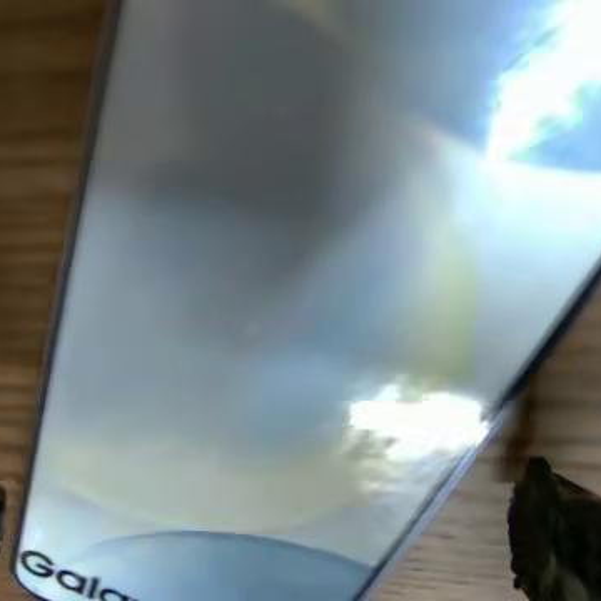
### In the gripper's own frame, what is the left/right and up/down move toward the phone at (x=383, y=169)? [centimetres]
1.9 cm to the right and 5.4 cm up.

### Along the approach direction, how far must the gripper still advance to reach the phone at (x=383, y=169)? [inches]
0.5 in.

